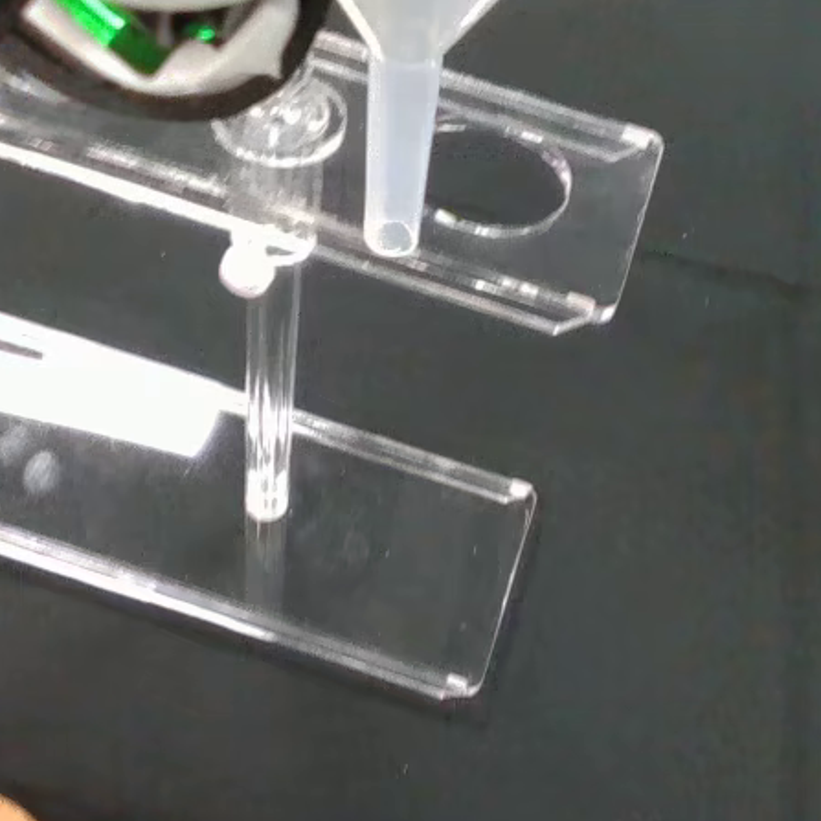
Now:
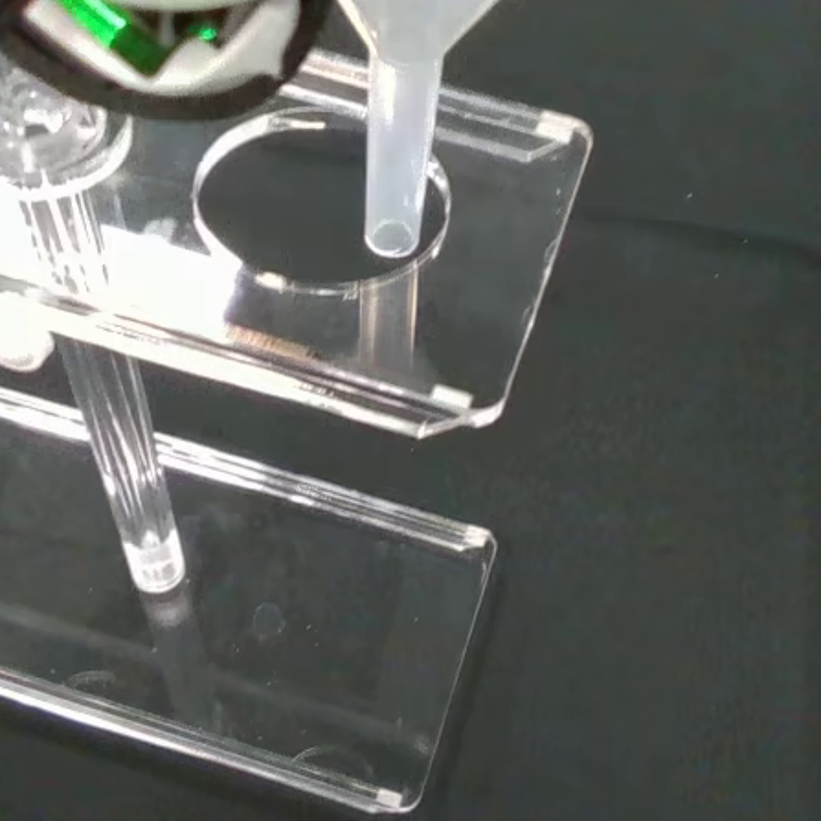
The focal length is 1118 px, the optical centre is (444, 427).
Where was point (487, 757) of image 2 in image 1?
[533, 656]
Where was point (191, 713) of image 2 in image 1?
[296, 614]
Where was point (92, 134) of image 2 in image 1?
[319, 127]
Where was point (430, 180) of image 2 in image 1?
[552, 168]
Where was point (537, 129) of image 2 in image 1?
[622, 137]
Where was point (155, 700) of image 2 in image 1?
[267, 602]
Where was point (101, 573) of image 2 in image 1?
[220, 506]
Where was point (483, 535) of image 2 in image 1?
[525, 489]
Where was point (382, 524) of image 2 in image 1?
[442, 479]
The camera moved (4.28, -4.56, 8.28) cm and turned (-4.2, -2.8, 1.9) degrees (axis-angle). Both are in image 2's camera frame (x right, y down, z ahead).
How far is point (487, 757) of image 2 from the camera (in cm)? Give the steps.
In image 1: (533, 656)
Lens distortion: small
With the camera's turn undone = (533, 656) rotated by (4.2, 2.8, -1.9) degrees = (593, 569)
Shift in y = 569 − 757 = -188 px
Pixels from centre = 569 − 427 = 142 px
Depth = (focal length × move down − pixels from centre × move ahead) ÷ shift = (1118 × (-4.56) − 142 × 8.28) ÷ (-188) = (-5098.08 − 1175.76) ÷ (-188) = -6273.84 ÷ (-188) = 33.4 cm
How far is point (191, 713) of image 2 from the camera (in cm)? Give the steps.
In image 1: (296, 614)
Lens distortion: small
With the camera's turn undone = (296, 614) rotated by (4.2, 2.8, -1.9) degrees = (357, 534)
Shift in y = 534 − 713 = -179 px
Pixels from centre = 534 − 427 = 107 px
Depth = (focal length × move down − pixels from centre × move ahead) ÷ shift = (1118 × (-4.56) − 107 × 8.28) ÷ (-179) = (-5098.08 − 885.96) ÷ (-179) = -5984.04 ÷ (-179) = 33.4 cm
